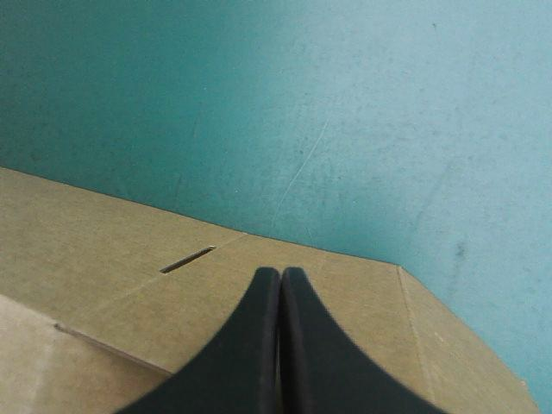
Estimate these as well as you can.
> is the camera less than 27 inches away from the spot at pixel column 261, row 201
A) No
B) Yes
B
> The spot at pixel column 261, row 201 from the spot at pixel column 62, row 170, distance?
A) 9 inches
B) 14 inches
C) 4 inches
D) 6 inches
D
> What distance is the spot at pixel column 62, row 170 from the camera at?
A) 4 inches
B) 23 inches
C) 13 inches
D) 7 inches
C
